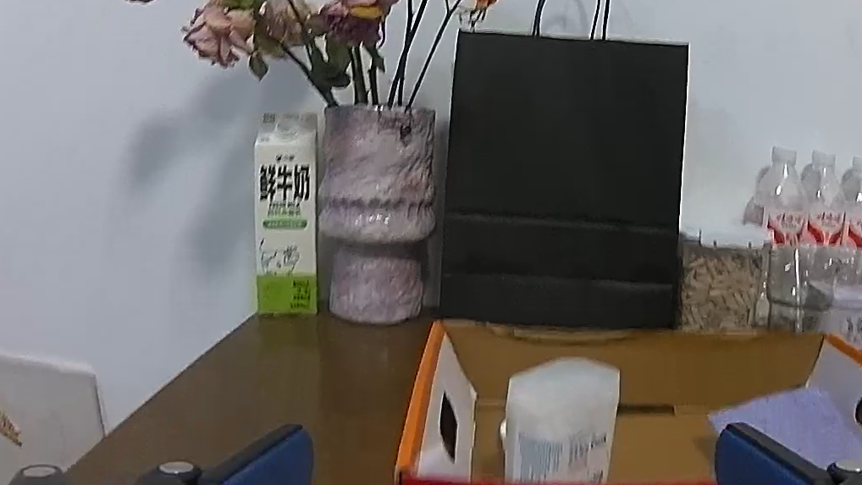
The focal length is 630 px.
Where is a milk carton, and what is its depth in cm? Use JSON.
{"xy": [285, 215], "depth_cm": 68.3}
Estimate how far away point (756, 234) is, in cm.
69.5
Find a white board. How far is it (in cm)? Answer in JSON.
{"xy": [21, 418], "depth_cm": 84.2}
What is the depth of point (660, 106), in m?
0.644
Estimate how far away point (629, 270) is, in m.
0.679
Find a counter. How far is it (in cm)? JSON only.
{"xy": [317, 384], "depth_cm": 52.4}
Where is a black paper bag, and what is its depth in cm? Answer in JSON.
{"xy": [563, 181], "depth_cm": 66.6}
